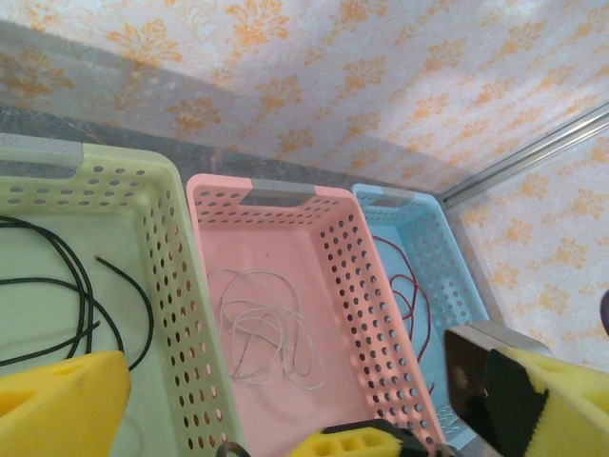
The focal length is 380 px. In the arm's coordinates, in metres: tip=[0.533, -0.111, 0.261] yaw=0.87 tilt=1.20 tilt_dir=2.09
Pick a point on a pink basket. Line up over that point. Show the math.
Pink basket: pixel (277, 195)
Spot straight below the gripper: (71, 441)
Gap right in the picture ≈ 0.097 m
Gap up in the picture ≈ 0.210 m
Picture right, in the arm's axes = (cos(yaw), sin(yaw)) = (cos(0.87), sin(0.87)) = (0.645, 0.764)
Picture up, in the arm's axes = (-sin(yaw), cos(yaw)) = (-0.764, 0.645)
Move = gap right × picture right + gap up × picture up = 0.097 × (0.645, 0.764) + 0.210 × (-0.764, 0.645) = (-0.098, 0.210) m
Target = tip + move = (0.533, -0.111) + (-0.098, 0.210) = (0.435, 0.099) m
Length of the move = √((-0.098)² + 0.210²) = 0.232 m
Already lined up (within 0.02 m)? 0.232 ≥ 0.02, so no
